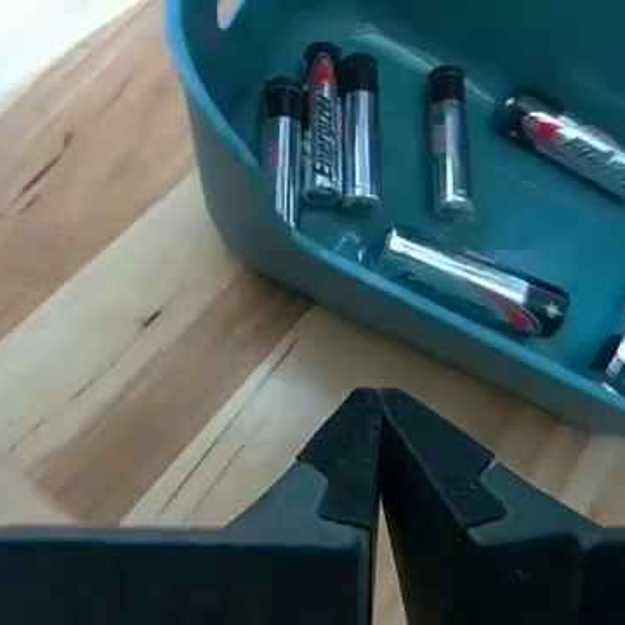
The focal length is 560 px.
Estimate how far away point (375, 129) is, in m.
0.145
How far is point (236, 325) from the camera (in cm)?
13.4
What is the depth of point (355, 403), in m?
0.097
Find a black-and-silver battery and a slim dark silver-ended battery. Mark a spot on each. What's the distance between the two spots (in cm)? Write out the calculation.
Black-and-silver battery: pixel (485, 289), depth ≈ 14.0 cm
Slim dark silver-ended battery: pixel (356, 66), depth ≈ 14.8 cm
Gap across the image ≈ 6.7 cm
Depth gap = 14.8 - 14.0 = 0.8 cm
Total distance = √(gap across the image² + depth gap²) = √(6.7² + 0.8²) = 6.7 cm
